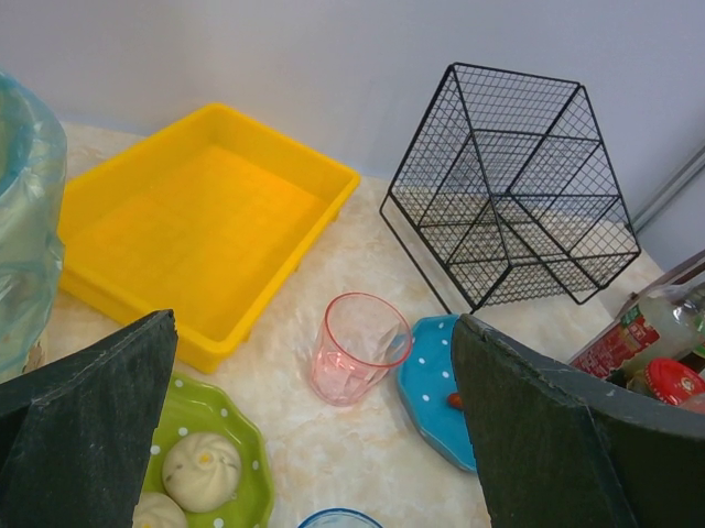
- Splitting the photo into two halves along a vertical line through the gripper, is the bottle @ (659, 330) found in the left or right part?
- right
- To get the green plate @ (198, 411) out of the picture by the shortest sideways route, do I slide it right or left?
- left
